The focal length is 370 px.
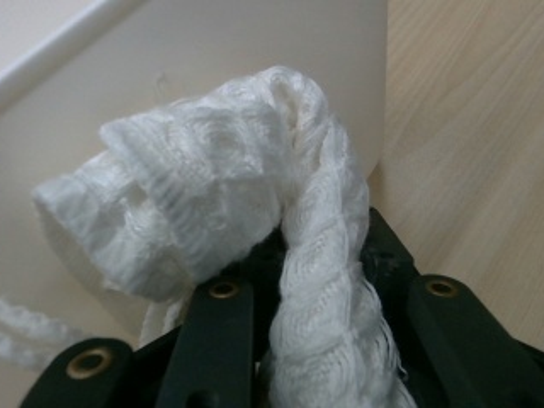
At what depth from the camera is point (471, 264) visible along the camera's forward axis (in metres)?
0.162

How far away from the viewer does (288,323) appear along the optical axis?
0.220ft

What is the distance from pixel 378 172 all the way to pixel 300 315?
5.76 inches

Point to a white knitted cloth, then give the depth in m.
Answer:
(209, 211), 0.073 m

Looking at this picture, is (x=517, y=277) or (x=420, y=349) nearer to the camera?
(x=420, y=349)

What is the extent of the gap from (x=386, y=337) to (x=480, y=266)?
11.6 cm

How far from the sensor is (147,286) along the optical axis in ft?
0.246

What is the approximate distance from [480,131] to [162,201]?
0.184 m

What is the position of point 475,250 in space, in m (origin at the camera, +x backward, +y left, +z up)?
(-0.164, -0.092, -0.021)

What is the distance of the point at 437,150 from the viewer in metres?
0.194

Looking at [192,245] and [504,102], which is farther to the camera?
[504,102]

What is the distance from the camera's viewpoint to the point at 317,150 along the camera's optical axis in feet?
0.268

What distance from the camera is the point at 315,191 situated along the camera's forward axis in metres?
0.079

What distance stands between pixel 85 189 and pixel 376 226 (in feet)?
0.216

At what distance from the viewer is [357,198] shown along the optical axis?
0.264ft

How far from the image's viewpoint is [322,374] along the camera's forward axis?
6.0 cm

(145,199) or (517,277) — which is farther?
(517,277)

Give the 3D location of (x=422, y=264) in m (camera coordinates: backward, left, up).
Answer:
(-0.168, -0.069, -0.028)
